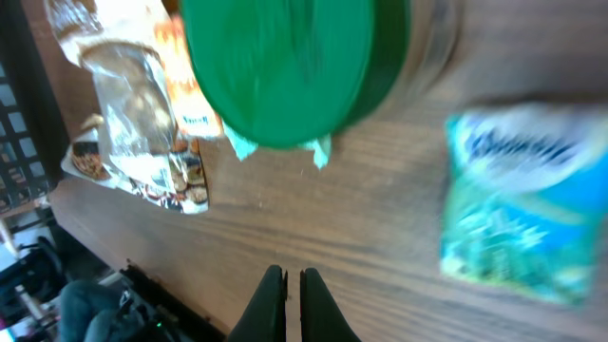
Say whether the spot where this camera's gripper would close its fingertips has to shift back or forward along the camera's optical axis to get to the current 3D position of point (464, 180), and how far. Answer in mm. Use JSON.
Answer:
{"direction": "forward", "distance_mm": 20}

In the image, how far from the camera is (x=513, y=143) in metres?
0.103

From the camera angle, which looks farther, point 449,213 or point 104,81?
point 104,81

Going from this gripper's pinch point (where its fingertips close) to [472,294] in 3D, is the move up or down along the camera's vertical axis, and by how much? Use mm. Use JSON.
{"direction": "down", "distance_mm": 30}

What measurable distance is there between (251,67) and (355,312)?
0.190 metres

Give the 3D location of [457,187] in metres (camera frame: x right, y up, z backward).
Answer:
(0.060, -0.007, -0.117)

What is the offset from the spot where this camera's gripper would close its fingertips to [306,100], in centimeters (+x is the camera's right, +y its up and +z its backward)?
(0.2, 5.3, 1.4)

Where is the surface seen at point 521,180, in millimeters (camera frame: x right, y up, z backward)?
(75, -4, -104)

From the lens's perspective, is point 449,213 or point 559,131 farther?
point 449,213

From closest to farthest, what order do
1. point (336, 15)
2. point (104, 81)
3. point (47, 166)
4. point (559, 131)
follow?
point (336, 15) → point (559, 131) → point (104, 81) → point (47, 166)

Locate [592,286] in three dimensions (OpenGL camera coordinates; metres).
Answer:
(0.120, -0.048, -0.127)

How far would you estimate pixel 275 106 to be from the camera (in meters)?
0.088

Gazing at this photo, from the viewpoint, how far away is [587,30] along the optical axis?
0.104 metres

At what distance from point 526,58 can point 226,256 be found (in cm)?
27.4

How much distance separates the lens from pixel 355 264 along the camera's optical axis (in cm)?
20.1

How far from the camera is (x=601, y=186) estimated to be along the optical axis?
0.094m

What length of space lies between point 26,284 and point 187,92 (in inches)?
129.46

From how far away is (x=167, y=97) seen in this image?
0.241m

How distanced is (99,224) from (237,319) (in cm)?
34.7

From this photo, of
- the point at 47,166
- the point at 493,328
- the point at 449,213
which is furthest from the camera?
the point at 47,166

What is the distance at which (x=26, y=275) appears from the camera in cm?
253.1

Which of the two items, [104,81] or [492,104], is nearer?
[492,104]

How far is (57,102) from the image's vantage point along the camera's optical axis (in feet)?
1.464

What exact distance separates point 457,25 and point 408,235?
0.347 feet

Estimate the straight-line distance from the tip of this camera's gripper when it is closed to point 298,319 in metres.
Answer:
0.192

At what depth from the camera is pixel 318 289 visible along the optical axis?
0.250 feet

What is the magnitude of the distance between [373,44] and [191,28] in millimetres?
61
